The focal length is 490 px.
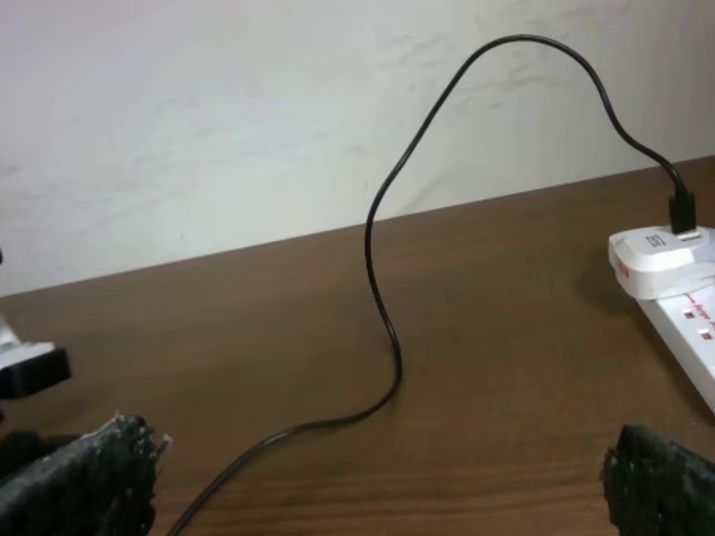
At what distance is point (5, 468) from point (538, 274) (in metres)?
0.406

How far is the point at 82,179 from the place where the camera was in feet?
2.107

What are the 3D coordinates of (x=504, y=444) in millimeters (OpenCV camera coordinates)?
(89, 107, 288)

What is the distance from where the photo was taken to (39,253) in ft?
2.308

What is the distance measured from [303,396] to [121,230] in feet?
1.426

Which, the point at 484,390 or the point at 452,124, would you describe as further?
the point at 452,124

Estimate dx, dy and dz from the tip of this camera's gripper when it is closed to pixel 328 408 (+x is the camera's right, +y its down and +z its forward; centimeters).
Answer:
(-2.6, 6.9, 26.1)

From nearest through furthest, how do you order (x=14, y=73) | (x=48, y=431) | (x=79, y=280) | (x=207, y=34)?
(x=48, y=431) → (x=207, y=34) → (x=14, y=73) → (x=79, y=280)

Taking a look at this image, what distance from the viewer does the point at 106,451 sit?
8.3 cm

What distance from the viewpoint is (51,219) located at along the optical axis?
2.214 feet

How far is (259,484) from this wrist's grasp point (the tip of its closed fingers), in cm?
25.2

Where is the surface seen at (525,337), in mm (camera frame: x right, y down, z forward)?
(129, 53, 364)

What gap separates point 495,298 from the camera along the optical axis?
41.8 centimetres

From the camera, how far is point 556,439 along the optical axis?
0.921 feet

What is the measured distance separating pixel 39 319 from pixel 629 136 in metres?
0.762

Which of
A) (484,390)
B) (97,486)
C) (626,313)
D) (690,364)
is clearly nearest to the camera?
(97,486)

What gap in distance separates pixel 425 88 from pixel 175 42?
0.286m

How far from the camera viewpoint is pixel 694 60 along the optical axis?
50.3 cm

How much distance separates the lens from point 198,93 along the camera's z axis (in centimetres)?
57.6

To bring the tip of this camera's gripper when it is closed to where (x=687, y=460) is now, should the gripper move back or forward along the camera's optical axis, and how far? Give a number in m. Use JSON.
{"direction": "back", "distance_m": 0.023}

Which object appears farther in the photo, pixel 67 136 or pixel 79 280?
pixel 79 280

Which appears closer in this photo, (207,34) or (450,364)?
(450,364)

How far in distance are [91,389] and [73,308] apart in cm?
21.9

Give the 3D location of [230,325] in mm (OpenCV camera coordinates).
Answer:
(-128, 58, 498)

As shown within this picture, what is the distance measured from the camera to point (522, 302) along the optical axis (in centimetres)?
40.2

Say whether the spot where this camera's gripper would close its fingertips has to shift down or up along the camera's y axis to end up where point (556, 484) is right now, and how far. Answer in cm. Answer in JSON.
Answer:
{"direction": "down", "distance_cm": 8.4}

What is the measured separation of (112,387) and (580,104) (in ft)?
1.876
